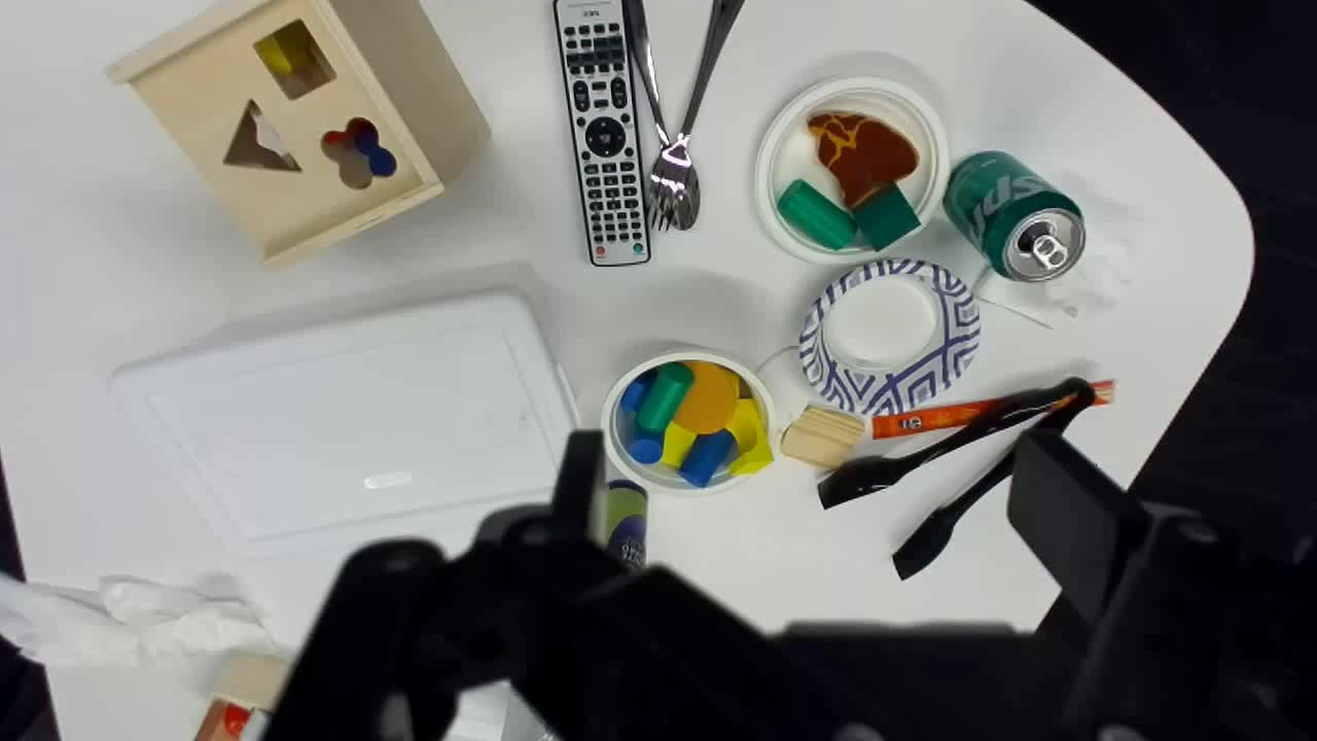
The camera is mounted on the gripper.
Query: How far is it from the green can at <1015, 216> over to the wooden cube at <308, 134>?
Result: 45.5 cm.
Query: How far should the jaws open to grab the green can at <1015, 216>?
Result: 6.5 cm.
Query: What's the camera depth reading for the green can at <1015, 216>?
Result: 51.0 cm.
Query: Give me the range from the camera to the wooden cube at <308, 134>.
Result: 45.0 cm.
